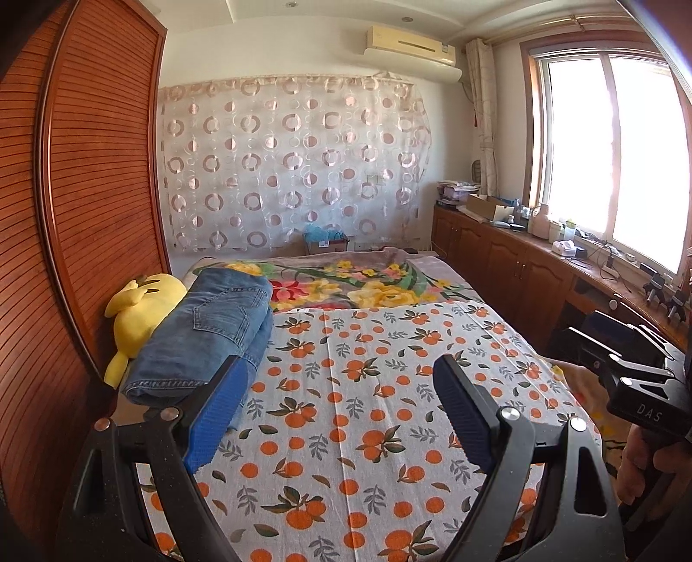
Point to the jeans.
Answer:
[203,333]

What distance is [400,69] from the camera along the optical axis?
1.575 metres

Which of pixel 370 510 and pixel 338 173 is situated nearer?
pixel 370 510

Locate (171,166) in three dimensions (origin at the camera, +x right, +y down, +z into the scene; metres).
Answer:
(-1.312, -0.956, 1.609)

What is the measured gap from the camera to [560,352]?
3.965 feet

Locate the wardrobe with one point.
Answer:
[86,173]

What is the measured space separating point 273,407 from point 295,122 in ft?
6.553

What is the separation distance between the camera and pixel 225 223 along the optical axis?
6.366 feet

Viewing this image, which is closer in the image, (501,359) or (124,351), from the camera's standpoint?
(501,359)

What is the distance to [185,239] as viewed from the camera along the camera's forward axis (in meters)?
1.904

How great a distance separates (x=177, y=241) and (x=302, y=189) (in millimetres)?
1117

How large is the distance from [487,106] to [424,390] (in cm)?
231.6

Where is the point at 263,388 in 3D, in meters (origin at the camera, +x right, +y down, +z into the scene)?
(-0.109, 0.142, 0.352)

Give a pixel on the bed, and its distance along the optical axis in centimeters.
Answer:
[355,432], 28.9 centimeters

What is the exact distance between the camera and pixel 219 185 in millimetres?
1794

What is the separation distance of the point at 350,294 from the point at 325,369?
0.788m

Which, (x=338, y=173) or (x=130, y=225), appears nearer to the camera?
(x=130, y=225)

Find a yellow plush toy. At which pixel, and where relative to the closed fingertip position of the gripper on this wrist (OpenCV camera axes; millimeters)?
(138, 316), offset (-560, 39, 453)

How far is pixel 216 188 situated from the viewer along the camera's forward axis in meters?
1.801

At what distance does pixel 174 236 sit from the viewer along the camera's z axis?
1867 millimetres

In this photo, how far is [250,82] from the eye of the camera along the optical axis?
146.8cm
